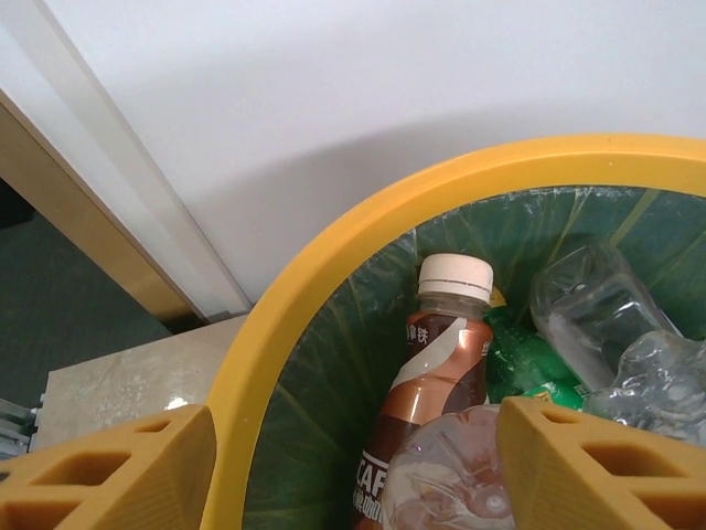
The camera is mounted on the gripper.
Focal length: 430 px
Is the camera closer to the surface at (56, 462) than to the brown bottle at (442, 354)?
Yes
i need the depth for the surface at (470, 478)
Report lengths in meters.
Approximately 0.144 m
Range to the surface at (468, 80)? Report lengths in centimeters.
Approximately 37.0 cm
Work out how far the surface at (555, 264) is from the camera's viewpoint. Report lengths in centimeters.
Approximately 20.8 cm
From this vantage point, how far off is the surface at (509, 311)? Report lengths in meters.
Approximately 0.217 m
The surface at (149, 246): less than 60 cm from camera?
Yes
